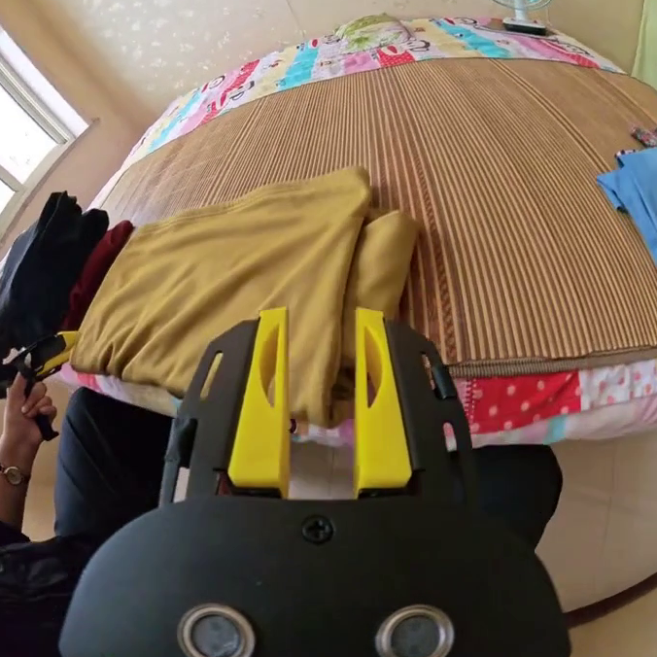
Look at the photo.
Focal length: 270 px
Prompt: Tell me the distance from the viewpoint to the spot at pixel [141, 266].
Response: 41.0 centimeters.

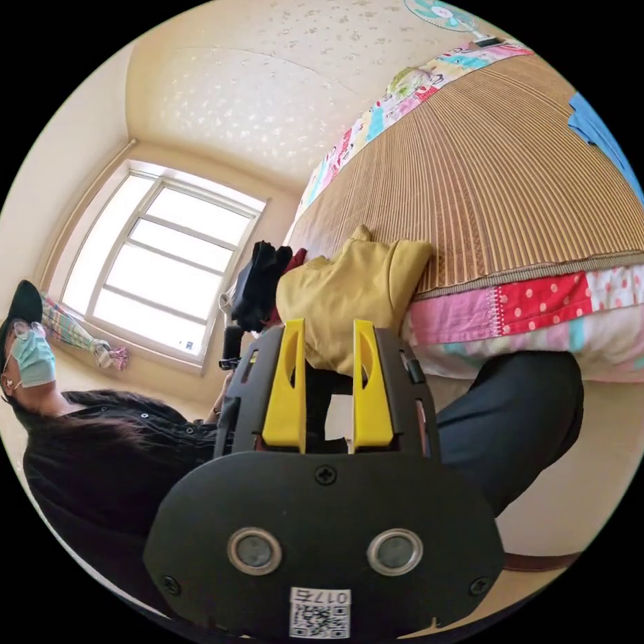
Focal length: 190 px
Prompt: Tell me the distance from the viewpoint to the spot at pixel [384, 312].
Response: 26.2 centimeters.

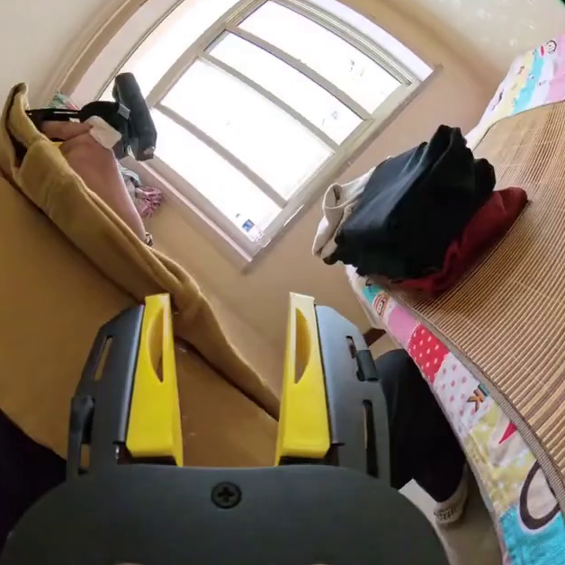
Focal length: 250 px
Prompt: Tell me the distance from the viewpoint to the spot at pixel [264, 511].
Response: 3.8 centimeters.

